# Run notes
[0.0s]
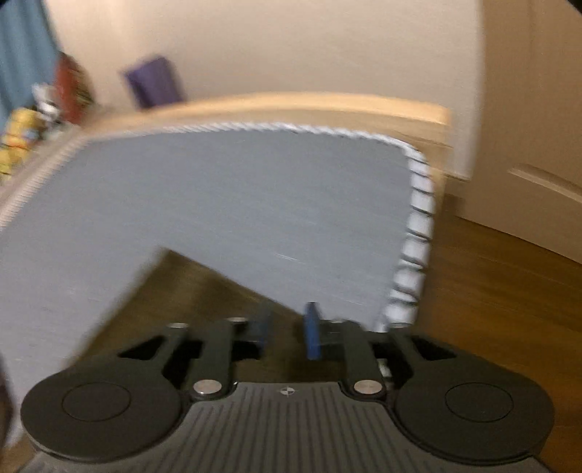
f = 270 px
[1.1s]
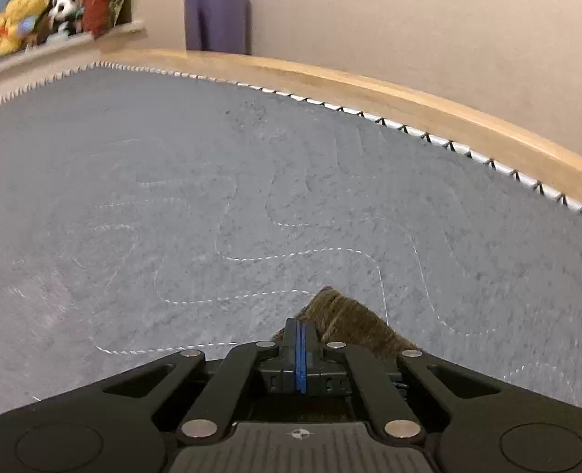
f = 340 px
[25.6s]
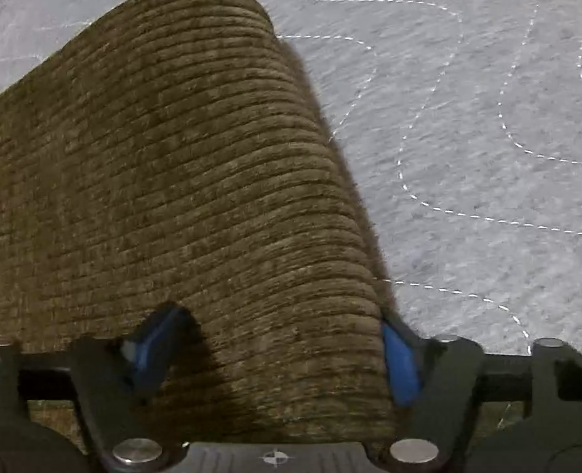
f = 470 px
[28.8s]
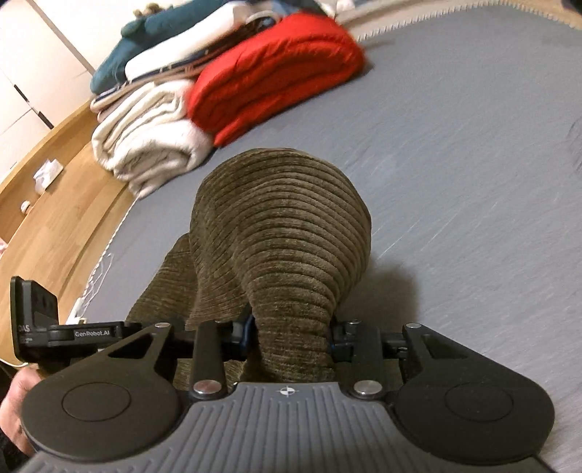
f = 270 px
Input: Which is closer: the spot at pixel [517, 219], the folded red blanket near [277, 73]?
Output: spot at pixel [517, 219]
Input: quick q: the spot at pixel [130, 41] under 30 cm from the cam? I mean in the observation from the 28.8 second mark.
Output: No.
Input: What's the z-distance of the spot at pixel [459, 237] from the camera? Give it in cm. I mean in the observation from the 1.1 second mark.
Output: 21.6
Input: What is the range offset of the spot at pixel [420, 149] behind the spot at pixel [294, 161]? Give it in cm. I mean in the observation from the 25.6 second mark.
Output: 4.7
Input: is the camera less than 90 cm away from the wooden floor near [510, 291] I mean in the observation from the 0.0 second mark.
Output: Yes.
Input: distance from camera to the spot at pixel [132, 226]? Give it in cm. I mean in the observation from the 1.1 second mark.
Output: 22.3
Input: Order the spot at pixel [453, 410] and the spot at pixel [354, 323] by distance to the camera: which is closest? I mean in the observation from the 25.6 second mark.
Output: spot at pixel [453, 410]
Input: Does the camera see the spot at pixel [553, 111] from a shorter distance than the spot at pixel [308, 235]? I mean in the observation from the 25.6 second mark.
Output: No.
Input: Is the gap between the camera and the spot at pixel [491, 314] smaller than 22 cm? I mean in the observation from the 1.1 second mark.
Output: Yes.
